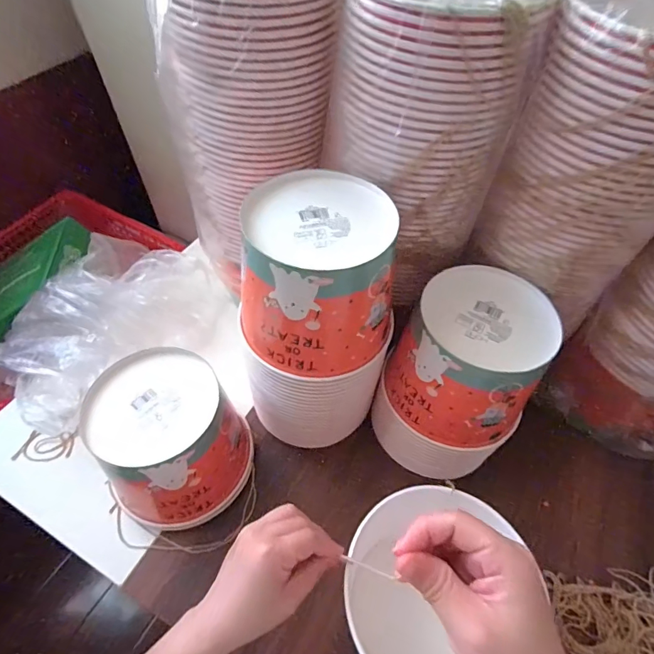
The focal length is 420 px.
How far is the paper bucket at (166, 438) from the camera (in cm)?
45.5
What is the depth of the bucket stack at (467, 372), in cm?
47.3
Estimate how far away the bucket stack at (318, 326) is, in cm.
43.9
